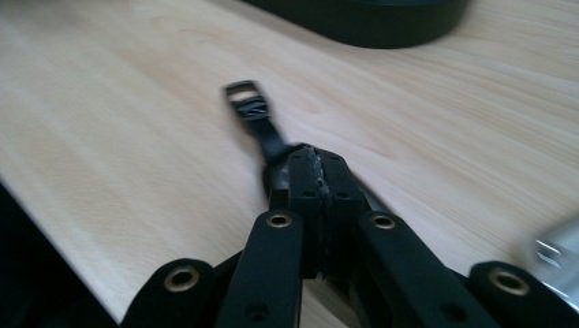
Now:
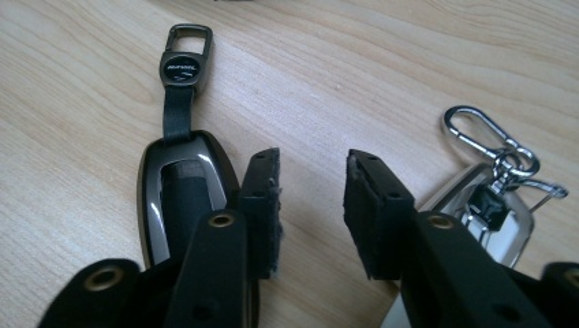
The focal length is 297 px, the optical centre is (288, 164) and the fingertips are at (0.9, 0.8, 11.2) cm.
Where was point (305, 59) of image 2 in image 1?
[443, 92]
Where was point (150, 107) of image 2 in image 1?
[316, 114]
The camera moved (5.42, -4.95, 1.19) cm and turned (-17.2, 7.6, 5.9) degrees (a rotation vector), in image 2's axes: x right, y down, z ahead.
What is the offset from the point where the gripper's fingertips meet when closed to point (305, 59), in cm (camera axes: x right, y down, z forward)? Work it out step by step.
Match in image 1: (443, 92)
Lens distortion: small
Without the rotation = (443, 92) rotated by (17.2, -7.6, -5.9) degrees = (399, -21)
Shift in x = 399 - 305 = 94 px
Pixels from centre = 399 - 288 = 111 px
Depth = (focal length · move right - pixels from centre · move ahead) / shift = (297 · 5.42 - 111 · 1.19) / 94 = (1609.74 - 132.09) / 94 = 1477.65 / 94 = 15.7 cm
Right of the camera = (x - centre x) · depth / focal length = (305 - 288) · 15.7 / 297 = 0.9 cm
Down from the camera = (y - centre y) · depth / focal length = (59 - 164) · 15.7 / 297 = -5.6 cm
From the fingertips = (right, down, depth) - fingertips = (0.9, -5.6, 15.7) - (0.9, 0.8, 11.2) = (0.0, -6.4, 4.5) cm
Between the fingers? no
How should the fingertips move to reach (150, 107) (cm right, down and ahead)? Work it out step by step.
Match in image 1: (316, 114)
Lens distortion: small
Without the rotation = (316, 114) rotated by (17.2, -7.6, -5.9) degrees = (266, 14)
Shift in x = 266 - 150 = 116 px
Pixels from centre = 266 - 288 = -22 px
Depth = (focal length · move right - pixels from centre · move ahead) / shift = (297 · 5.42 - (-22) · 1.19) / 116 = (1609.74 - (-26.18)) / 116 = 1635.92 / 116 = 14.1 cm
Right of the camera = (x - centre x) · depth / focal length = (150 - 288) · 14.1 / 297 = -6.6 cm
Down from the camera = (y - centre y) · depth / focal length = (107 - 164) · 14.1 / 297 = -2.7 cm
From the fingertips = (right, down, depth) - fingertips = (-6.6, -2.7, 14.1) - (0.9, 0.8, 11.2) = (-7.5, -3.5, 2.9) cm
Between the fingers? no
